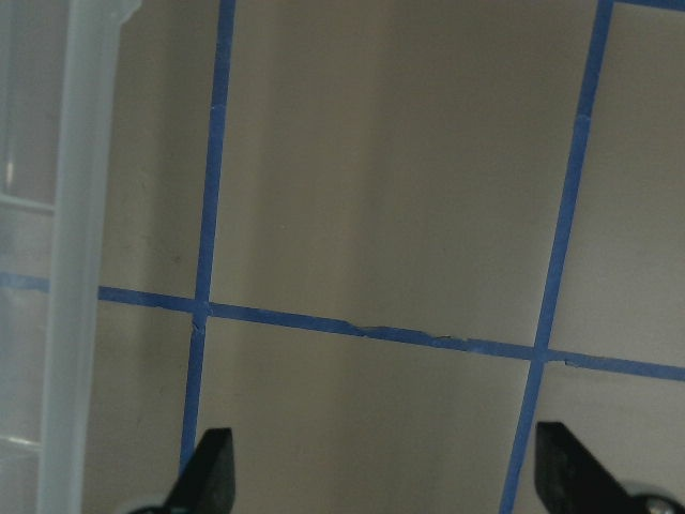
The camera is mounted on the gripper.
**9.4 inches — is pixel (5, 91) closer than that to the camera? True or false?**
false

**What's the camera's distance to pixel (666, 145)?**
In camera coordinates, pixel (666, 145) has a depth of 12.7 inches.

**how far between pixel (400, 346) and pixel (666, 145)**
The real-world distance between pixel (400, 346) and pixel (666, 145) is approximately 8.6 inches.

**Could you check if pixel (430, 251) is closer to the camera than 6 inches? True or false?**
false

**How far into the scene is pixel (90, 308), counting from the camera?**
From where the picture was taken, pixel (90, 308) is about 13.7 inches away.

**how far away is pixel (400, 346) from the camera in this shot**
The estimated depth of pixel (400, 346) from the camera is 13.8 inches.

